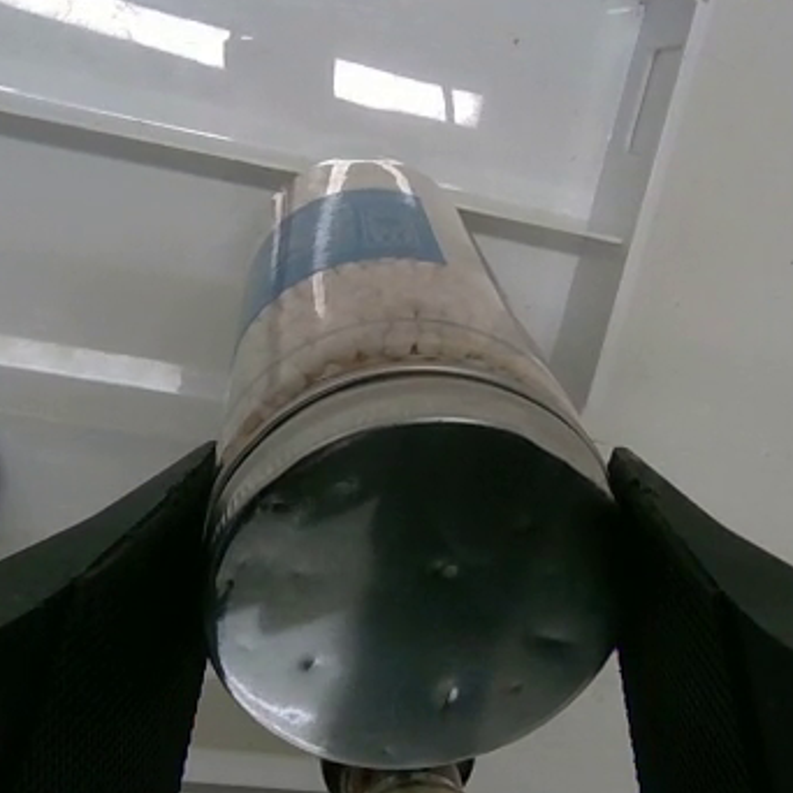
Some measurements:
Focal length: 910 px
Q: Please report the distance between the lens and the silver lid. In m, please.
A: Approximately 0.12 m
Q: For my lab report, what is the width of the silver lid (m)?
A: Approximately 0.05 m
